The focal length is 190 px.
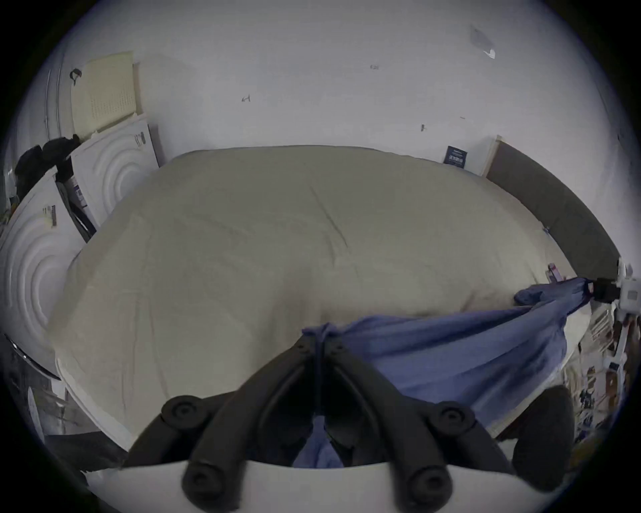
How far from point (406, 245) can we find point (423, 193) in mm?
306

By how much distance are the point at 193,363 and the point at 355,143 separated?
112.2cm

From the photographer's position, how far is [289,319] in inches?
9.48

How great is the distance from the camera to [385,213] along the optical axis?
425mm

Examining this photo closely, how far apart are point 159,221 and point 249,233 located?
291mm

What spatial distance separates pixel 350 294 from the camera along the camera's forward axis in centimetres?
27.1

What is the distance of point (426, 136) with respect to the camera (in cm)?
86.1

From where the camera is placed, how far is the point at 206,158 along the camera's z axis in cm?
70.8

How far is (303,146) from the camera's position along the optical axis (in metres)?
0.86

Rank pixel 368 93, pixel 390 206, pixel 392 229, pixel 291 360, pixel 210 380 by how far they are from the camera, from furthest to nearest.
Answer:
pixel 368 93 > pixel 390 206 > pixel 392 229 > pixel 210 380 > pixel 291 360

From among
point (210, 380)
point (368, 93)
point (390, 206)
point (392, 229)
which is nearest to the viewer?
point (210, 380)

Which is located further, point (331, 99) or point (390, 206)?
point (331, 99)

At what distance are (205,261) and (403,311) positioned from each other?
33.6 centimetres

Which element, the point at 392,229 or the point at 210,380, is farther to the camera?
the point at 392,229

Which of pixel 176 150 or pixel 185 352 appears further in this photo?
pixel 176 150

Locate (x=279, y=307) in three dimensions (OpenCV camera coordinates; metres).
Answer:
(-0.057, 0.069, 0.252)

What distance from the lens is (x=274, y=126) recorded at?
2.737 feet

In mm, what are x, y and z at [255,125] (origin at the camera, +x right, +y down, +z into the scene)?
(-351, -707, 821)

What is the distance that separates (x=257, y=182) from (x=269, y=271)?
1.109 ft

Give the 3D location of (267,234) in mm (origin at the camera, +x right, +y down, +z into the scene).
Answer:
(-100, -43, 347)

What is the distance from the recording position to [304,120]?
82.4 cm

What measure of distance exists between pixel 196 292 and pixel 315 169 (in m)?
0.52

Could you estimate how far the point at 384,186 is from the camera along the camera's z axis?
21.10 inches
